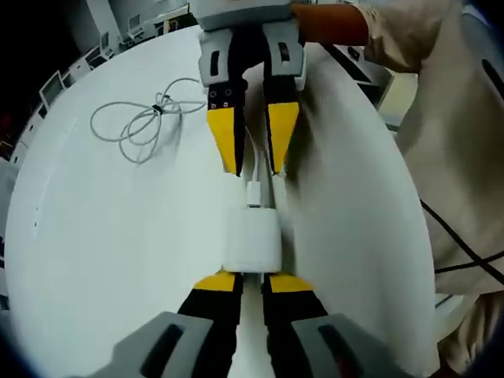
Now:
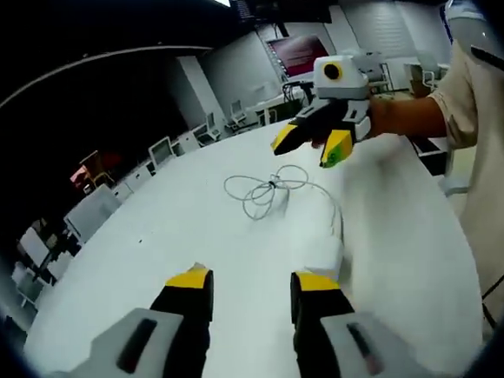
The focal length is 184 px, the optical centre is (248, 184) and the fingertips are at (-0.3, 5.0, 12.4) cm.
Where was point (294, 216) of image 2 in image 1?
[192, 150]
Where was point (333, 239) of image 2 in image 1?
[265, 210]
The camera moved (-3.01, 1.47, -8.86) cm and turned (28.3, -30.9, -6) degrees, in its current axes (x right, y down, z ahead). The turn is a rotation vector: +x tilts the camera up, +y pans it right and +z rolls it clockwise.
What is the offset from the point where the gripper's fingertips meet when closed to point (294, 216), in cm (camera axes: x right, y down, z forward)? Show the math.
Same point in image 1: (192, 150)
Lens distortion: too large to triangulate
Depth by eye: about 26.5 cm
Right of the camera: about 6.8 cm
Down from the camera: about 4.9 cm
Offset = (right, down, depth) - fingertips = (6.8, 4.9, 26.5) - (-0.3, 5.0, 12.4) = (7.1, -0.1, 14.1) cm
Between the fingers? no
